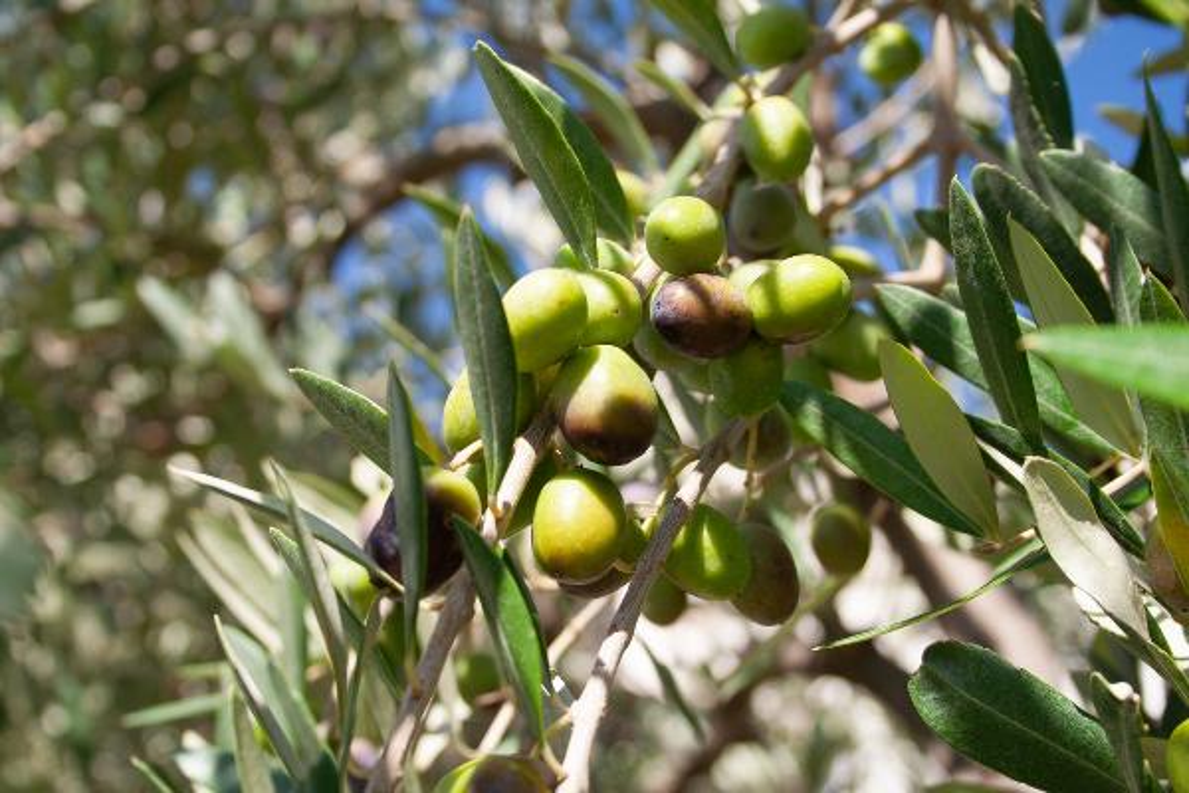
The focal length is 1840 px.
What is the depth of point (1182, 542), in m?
0.291
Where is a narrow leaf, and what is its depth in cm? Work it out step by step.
Pixel: (409, 506)
Endpoints: (393, 367), (413, 661)
Size in pixels = √((413 - 393)² + (661 - 367)²) = 295 px
Real size ≈ 4.4 cm
Distance = focal length × real size / size in pixels = 1840 × 4.4 / 295 = 27.4 cm
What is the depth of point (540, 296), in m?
0.297
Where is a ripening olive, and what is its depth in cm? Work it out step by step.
Pixel: (436, 532)
Endpoints: (377, 585), (470, 480)
Size in pixels = √((470 - 377)² + (585 - 480)²) = 140 px
Real size ≈ 2.2 cm
Distance = focal length × real size / size in pixels = 1840 × 2.2 / 140 = 28.9 cm
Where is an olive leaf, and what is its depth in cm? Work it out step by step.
Pixel: (1071, 314)
Endpoints: (1011, 219), (1132, 453)
Size in pixels = √((1132 - 1011)² + (453 - 219)²) = 263 px
Real size ≈ 4.4 cm
Distance = focal length × real size / size in pixels = 1840 × 4.4 / 263 = 30.8 cm
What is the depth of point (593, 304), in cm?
31.0
